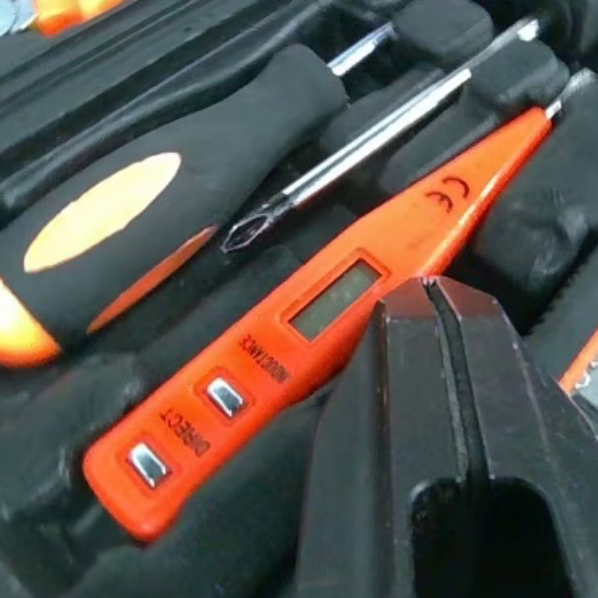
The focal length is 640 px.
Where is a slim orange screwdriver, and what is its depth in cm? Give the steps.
Pixel: (331, 311)
Edges: (107, 507), (543, 110)
Size in pixels = √((543 - 107)² + (507 - 110)²) = 590 px
True size ≈ 10.0 cm
Distance from the camera = focal length × true size / size in pixels = 640 × 10.0 / 590 = 10.8 cm
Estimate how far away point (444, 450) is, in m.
0.059
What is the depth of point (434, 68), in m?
0.131
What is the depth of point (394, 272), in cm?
10.3
